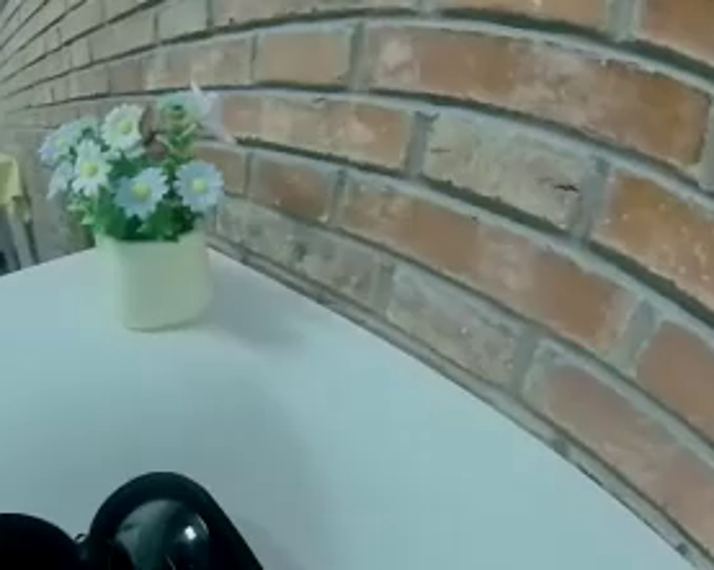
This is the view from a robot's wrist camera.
the point at (364, 504) distance from viewpoint: 0.204 meters
which nearer the point at (295, 372) vs the point at (411, 509): the point at (411, 509)
estimated depth of the point at (96, 432): 0.190 meters
the point at (96, 432)–the point at (405, 334) distance: 0.261 meters
depth of the point at (405, 334): 0.353 meters
